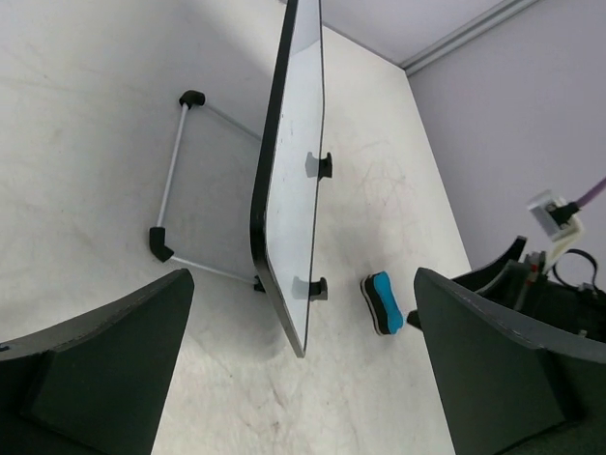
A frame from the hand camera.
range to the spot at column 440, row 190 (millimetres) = 759
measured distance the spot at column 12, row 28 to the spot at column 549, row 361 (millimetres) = 332
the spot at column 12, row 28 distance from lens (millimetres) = 248
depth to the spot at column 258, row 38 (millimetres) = 454
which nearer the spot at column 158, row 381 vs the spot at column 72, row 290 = spot at column 158, row 381
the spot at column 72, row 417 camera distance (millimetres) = 75
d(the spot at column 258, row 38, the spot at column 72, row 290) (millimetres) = 359
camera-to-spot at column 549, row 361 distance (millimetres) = 67
